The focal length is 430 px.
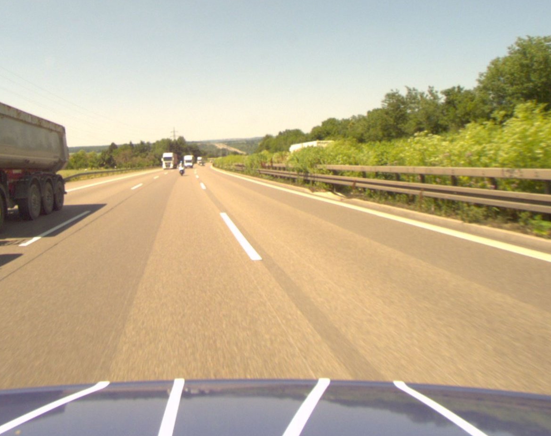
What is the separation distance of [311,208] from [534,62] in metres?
37.3

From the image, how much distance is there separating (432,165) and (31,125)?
11801 mm

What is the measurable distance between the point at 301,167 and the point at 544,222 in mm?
13602

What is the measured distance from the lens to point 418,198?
12094 millimetres

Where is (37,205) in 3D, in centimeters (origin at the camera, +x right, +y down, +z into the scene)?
(-699, -32, 1150)

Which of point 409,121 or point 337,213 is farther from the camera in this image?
point 409,121

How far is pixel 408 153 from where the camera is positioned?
14132 mm

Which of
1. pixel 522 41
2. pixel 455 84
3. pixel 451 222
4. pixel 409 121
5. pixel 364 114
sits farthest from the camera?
pixel 364 114

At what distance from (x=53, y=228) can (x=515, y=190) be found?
34.7 ft

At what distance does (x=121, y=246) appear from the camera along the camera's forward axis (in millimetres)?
8246

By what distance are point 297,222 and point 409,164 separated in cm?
505

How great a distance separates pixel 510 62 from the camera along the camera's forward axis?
4491 centimetres

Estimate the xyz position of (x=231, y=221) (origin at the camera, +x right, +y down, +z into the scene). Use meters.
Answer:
(-1.24, 0.08, 11.62)

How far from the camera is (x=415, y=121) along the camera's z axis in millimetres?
66245

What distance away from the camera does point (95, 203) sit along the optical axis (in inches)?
666

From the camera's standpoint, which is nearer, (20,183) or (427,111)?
(20,183)

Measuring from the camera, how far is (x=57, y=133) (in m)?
13.3

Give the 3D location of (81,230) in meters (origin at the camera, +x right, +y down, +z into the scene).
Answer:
(-4.91, 0.35, 10.17)

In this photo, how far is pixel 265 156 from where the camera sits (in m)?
36.4

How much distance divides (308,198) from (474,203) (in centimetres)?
818

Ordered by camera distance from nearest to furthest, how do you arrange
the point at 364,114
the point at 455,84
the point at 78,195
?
1. the point at 78,195
2. the point at 455,84
3. the point at 364,114

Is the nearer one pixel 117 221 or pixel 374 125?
pixel 117 221

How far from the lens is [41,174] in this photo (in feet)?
43.3
